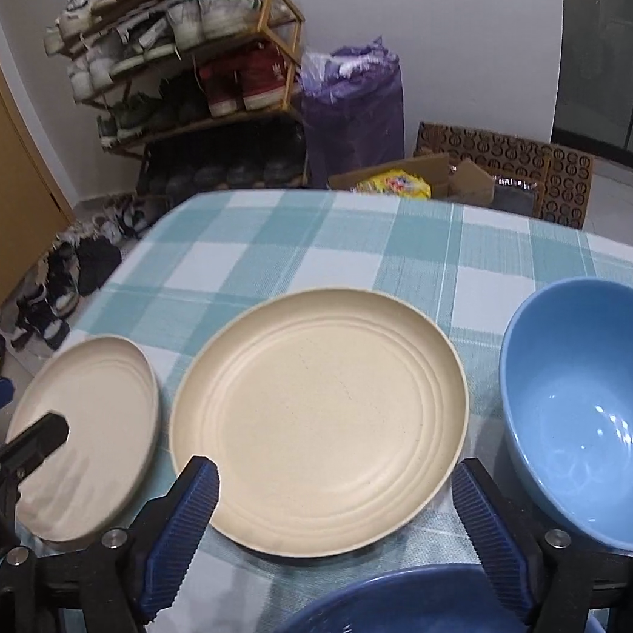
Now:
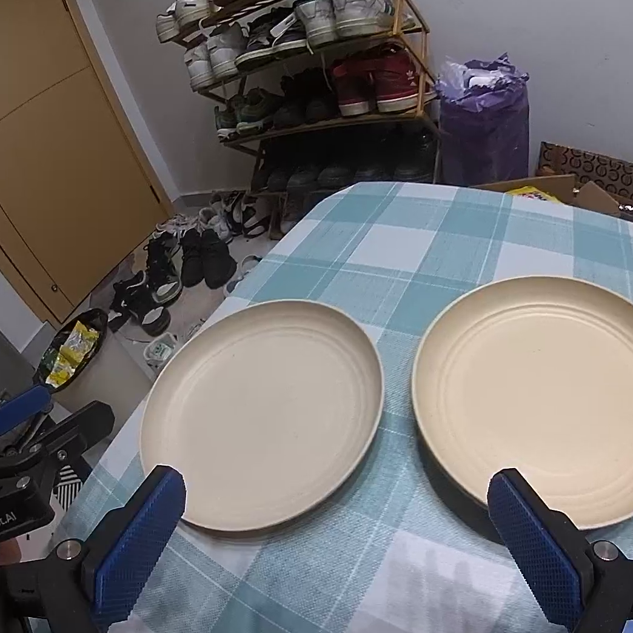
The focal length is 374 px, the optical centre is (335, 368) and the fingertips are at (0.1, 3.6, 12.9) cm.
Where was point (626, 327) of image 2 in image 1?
[406, 332]
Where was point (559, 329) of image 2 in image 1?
[335, 341]
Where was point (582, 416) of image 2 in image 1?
[342, 436]
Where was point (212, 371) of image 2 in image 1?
[53, 405]
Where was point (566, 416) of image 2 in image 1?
[324, 437]
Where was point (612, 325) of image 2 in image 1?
[391, 332]
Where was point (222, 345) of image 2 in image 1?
[59, 381]
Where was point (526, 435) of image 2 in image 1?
[283, 458]
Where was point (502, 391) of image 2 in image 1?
[264, 415]
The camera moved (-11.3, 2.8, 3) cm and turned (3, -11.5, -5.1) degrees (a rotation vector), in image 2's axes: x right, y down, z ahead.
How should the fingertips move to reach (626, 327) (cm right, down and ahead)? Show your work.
Match in image 1: (406, 332)
Lens distortion: too large to triangulate
Depth by eye: about 21.4 cm
Right of the camera: about 21.6 cm
Down from the camera: about -3.1 cm
From the fingertips = (right, down, depth) - fingertips = (21.6, -3.1, 21.4) - (0.1, 3.6, 12.9) = (21.5, -6.7, 8.5) cm
Between the fingers? no
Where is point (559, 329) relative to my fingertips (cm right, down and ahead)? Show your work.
Match in image 1: (335, 341)
Lens distortion: too large to triangulate
Depth by eye: about 24.2 cm
Right of the camera: about 16.7 cm
Down from the camera: about -2.9 cm
From the fingertips = (right, down, depth) - fingertips = (16.7, -2.9, 24.2) - (0.1, 3.6, 12.9) = (16.6, -6.5, 11.3) cm
Between the fingers? no
